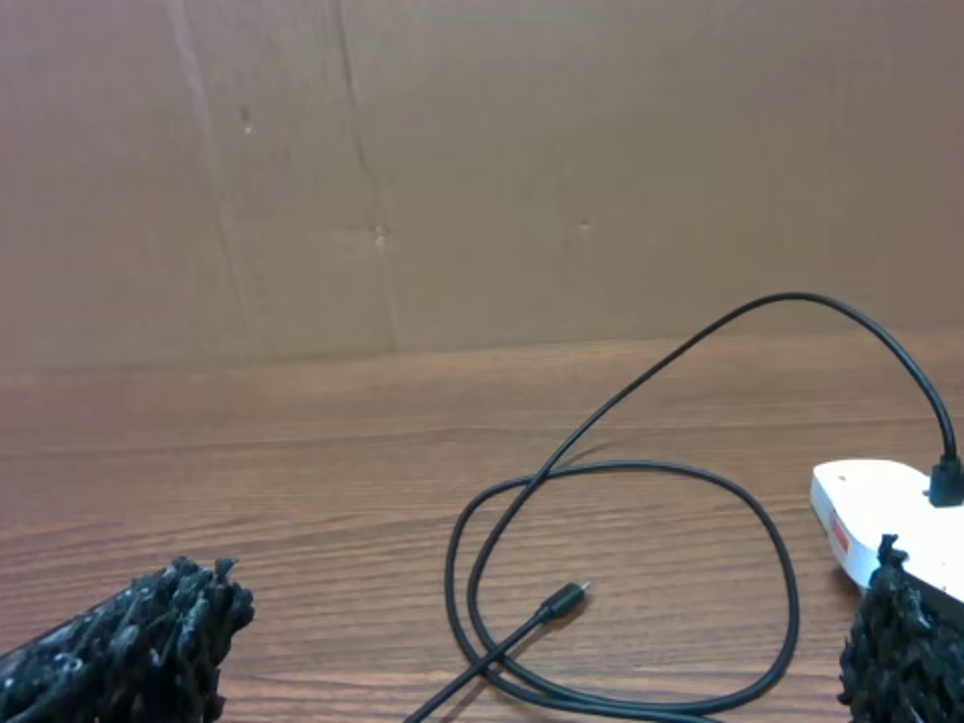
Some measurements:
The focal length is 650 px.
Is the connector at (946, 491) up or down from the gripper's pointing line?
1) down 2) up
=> 1) down
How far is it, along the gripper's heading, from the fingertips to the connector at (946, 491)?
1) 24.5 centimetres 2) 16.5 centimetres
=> 2) 16.5 centimetres
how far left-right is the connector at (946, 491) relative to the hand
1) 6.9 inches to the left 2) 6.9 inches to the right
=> 2) 6.9 inches to the right
